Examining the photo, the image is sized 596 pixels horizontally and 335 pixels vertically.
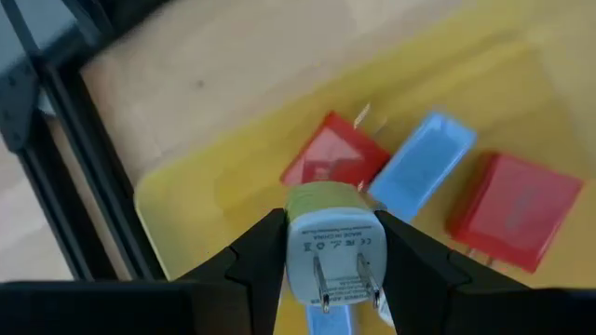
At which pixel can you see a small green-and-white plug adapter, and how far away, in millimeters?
[328, 232], 87 millimeters

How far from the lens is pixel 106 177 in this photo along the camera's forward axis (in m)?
0.236

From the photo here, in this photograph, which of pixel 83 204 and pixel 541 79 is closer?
pixel 541 79

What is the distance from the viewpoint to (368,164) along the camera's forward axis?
0.178 m

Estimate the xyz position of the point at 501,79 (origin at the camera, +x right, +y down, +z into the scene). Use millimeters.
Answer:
(123, -56, 183)

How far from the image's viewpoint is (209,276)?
0.198 feet

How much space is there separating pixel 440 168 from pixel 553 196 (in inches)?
2.51

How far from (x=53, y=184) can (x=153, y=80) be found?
0.409ft

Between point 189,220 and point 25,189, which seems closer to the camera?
point 189,220

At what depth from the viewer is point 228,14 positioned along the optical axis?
8.65 inches

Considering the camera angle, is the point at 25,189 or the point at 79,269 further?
the point at 25,189

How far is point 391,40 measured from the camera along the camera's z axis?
196 mm

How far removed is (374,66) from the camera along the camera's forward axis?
200 millimetres

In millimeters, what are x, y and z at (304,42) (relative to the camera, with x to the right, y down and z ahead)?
(2, -89, 209)

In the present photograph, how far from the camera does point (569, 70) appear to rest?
17.5 cm

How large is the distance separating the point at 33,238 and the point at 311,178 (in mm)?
282

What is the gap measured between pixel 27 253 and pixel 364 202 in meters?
0.345

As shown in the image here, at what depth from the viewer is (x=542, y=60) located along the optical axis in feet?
0.582
